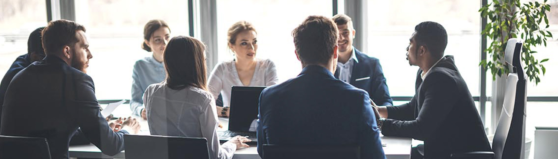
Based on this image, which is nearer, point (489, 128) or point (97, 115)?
point (97, 115)

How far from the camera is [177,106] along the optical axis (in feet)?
6.91

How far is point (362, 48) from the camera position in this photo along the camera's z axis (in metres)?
4.25

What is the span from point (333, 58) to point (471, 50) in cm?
262

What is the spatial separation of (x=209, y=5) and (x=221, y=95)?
119 centimetres

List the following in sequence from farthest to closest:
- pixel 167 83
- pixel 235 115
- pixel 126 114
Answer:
pixel 126 114 > pixel 235 115 > pixel 167 83

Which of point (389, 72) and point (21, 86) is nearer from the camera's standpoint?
point (21, 86)

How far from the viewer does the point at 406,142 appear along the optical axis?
7.82 feet

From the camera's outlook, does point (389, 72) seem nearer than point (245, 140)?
No

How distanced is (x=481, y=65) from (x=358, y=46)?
0.91 meters

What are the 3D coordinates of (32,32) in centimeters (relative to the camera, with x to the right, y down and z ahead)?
(-118, -23, 261)

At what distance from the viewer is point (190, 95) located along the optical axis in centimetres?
210

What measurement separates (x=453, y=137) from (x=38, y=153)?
1664mm

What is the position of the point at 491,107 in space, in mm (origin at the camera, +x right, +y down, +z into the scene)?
(1605, 210, 4133)

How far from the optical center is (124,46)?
421 centimetres

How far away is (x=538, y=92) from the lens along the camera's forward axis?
404 centimetres

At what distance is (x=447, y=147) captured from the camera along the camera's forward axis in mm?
2324

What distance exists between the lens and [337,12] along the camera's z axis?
167 inches

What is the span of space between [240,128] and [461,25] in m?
2.24

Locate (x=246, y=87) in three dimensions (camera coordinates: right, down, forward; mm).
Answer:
(-156, 39, 2584)

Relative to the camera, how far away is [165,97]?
2.13 metres

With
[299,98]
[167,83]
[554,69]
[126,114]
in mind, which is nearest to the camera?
[299,98]

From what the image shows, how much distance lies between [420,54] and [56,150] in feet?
5.31
